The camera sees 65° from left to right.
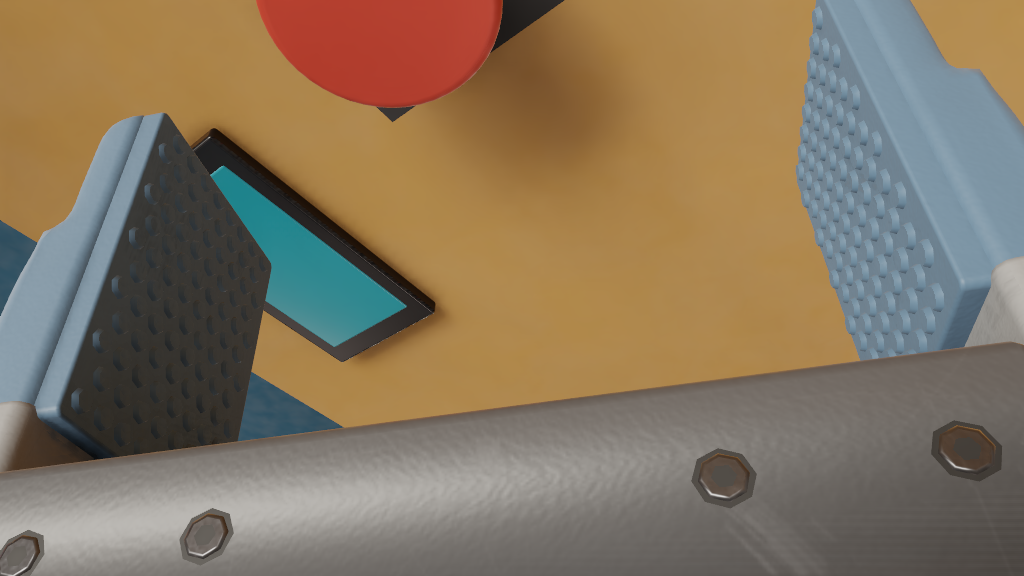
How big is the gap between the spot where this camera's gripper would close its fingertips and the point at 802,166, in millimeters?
49

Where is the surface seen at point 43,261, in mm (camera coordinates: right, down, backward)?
(-61, -3, -104)

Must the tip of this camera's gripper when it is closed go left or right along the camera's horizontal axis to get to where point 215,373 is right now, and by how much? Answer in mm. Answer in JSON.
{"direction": "left", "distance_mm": 44}

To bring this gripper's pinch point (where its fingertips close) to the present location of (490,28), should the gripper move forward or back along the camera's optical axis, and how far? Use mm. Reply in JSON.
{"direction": "forward", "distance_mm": 120}

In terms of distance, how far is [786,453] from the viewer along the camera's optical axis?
0.062 m

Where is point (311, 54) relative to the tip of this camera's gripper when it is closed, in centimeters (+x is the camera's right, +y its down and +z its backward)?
(-6.2, -5.2, -12.7)

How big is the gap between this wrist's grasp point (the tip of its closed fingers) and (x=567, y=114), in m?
0.209

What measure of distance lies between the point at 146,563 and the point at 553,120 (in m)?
0.286

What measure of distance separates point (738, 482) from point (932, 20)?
0.299 m

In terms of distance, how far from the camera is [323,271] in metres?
0.388

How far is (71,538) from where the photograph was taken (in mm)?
71

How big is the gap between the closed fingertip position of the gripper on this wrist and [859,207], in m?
0.055

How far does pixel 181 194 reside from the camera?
0.397 ft

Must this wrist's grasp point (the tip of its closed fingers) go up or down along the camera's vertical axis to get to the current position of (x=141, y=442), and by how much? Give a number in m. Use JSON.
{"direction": "down", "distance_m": 0.042}

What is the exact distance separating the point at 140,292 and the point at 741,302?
350 millimetres

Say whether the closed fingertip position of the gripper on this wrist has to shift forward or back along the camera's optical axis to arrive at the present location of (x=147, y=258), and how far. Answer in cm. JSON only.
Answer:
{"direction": "back", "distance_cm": 1.9}

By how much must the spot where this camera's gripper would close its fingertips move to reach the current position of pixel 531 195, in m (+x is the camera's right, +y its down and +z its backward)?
(0.011, -0.019, -0.234)

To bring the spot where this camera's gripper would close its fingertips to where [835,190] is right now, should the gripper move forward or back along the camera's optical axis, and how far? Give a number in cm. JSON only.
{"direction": "back", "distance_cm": 1.8}

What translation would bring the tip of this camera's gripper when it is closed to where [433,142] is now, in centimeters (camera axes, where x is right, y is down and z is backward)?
(-3.2, -3.9, -21.3)

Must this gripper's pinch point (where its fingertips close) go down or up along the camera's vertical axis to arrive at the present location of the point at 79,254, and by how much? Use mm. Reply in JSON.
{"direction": "down", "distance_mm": 18}
